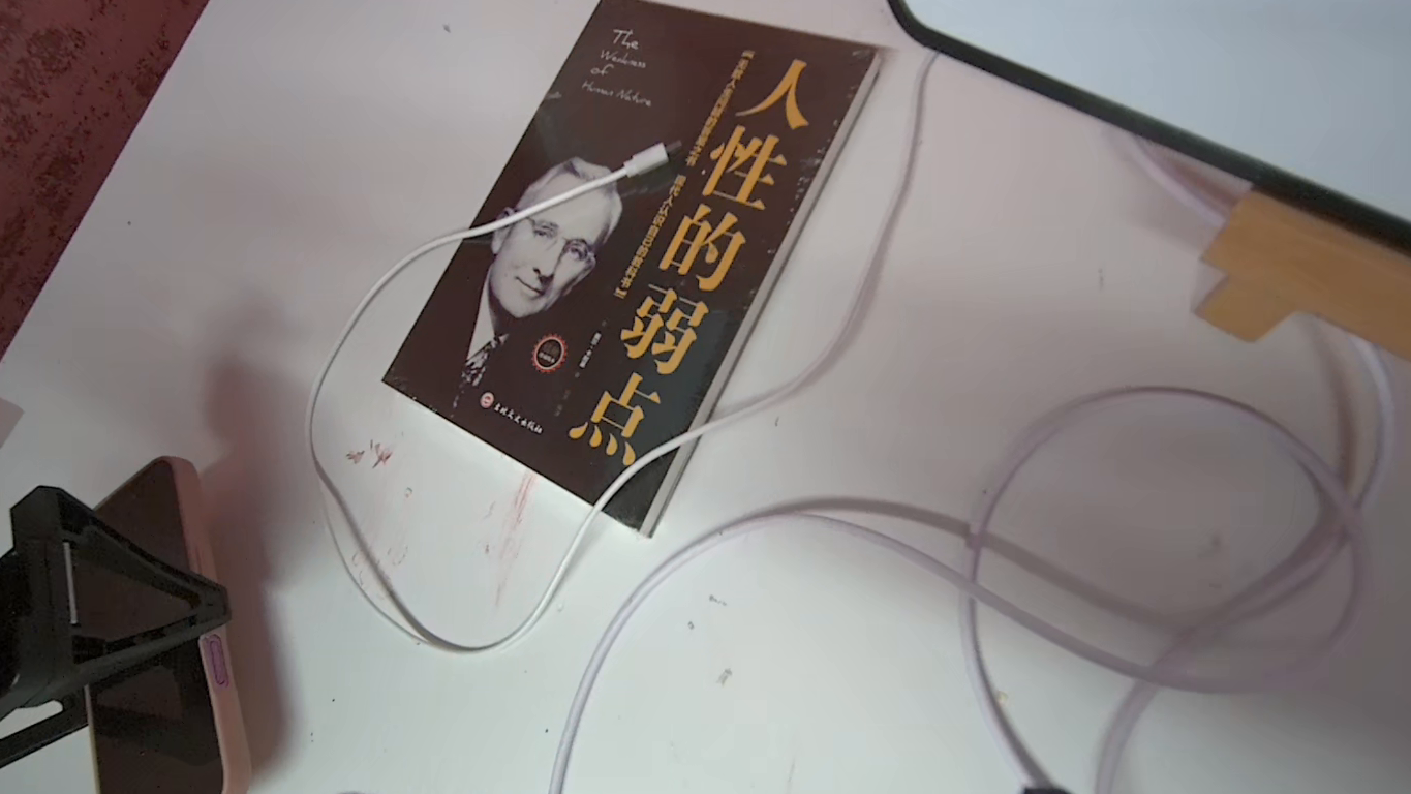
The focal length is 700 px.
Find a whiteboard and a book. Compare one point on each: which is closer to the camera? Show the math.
Whiteboard: pixel (1393, 18), depth: about 15.7 cm
Book: pixel (573, 344), depth: about 28.9 cm
Compare the depths: 15.7 < 28.9
Closer: whiteboard
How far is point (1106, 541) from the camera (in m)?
0.222
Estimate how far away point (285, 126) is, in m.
0.412
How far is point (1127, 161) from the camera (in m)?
0.254
